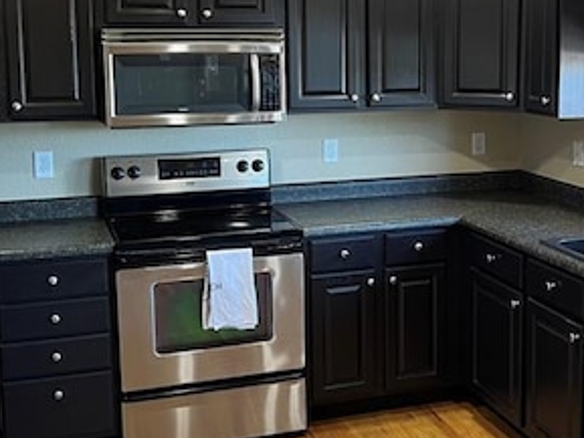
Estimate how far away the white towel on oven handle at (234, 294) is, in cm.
377.0
